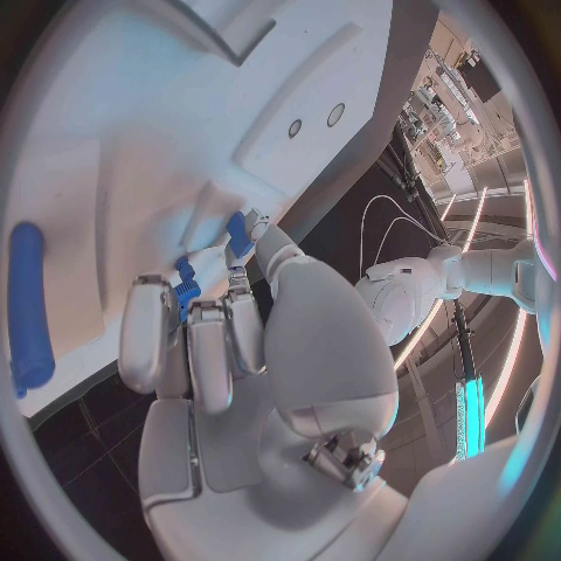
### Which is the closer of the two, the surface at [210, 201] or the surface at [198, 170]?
the surface at [198, 170]

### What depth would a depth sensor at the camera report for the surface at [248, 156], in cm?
8.7 cm

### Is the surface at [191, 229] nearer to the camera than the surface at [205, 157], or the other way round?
the surface at [205, 157]

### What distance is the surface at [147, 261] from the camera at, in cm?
9.1 cm

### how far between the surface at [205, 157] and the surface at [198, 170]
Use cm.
0.7 cm

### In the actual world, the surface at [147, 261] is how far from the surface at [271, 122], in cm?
11.1 cm

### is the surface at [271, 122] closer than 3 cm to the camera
no

